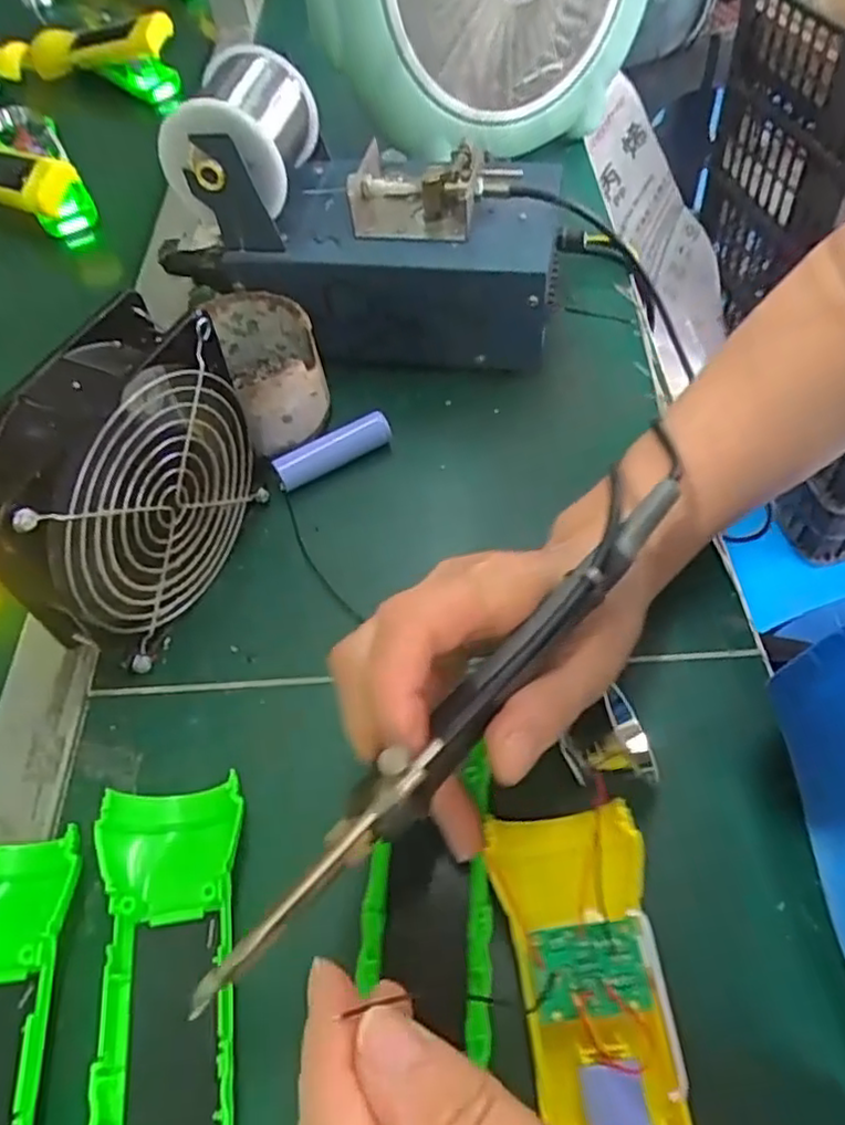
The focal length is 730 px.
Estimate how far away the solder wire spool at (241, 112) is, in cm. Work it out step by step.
Edges: (269, 48), (270, 217)
Physical size parallel to the image plane ≈ 8.8 cm
Size in the image = √((270 − 269)² + (217 − 48)²) = 169 px
Depth = focal length × physical size ÷ size in the image = 730 × 8.8 ÷ 169 = 38.0 cm
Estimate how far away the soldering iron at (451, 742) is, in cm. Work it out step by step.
Edges: (668, 435), (197, 1018)
Physical size parallel to the image plane ≈ 21.8 cm
Size in the image = √((668 − 197)² + (1018 − 435)²) = 749 px
Depth = focal length × physical size ÷ size in the image = 730 × 21.8 ÷ 749 = 21.2 cm
